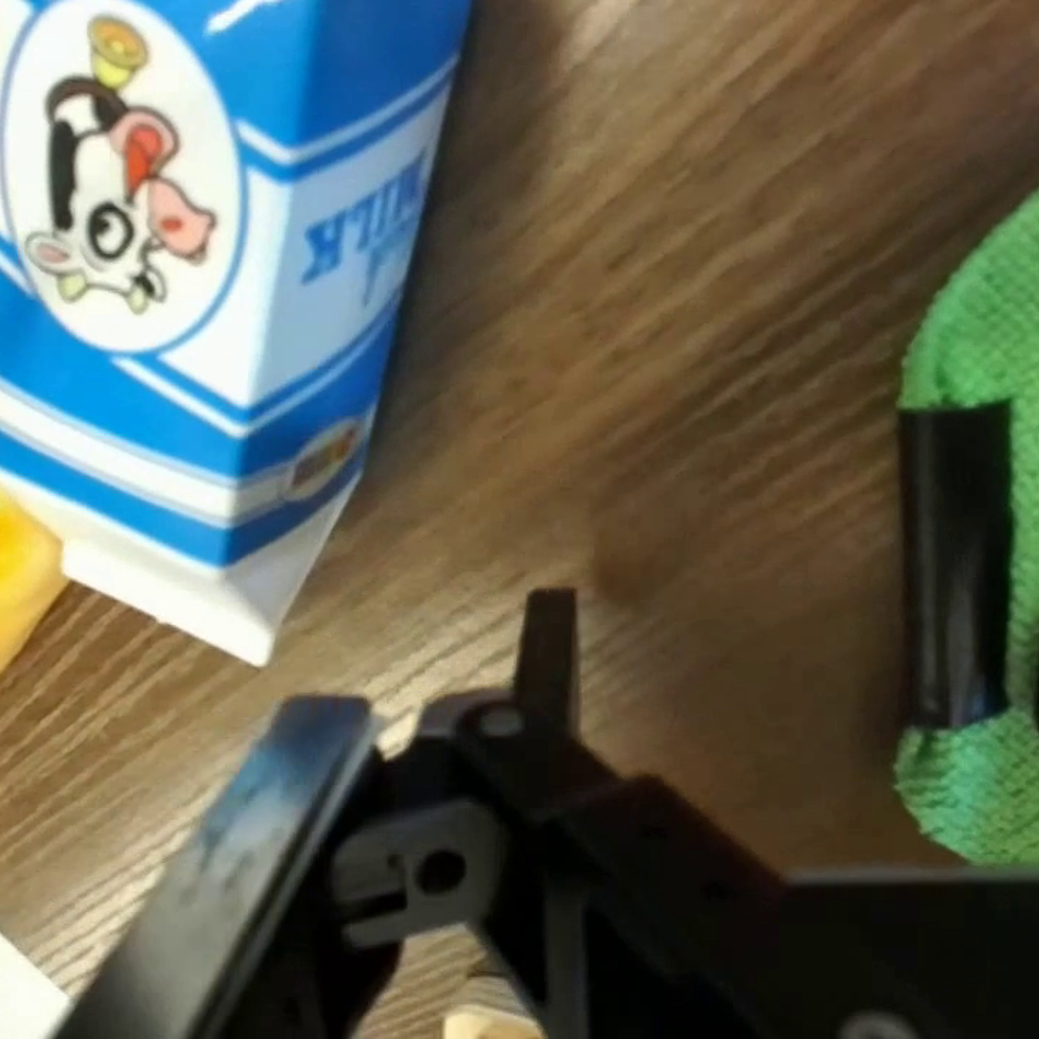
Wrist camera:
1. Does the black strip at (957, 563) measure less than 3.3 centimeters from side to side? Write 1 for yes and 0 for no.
1
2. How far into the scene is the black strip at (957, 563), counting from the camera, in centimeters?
14.6
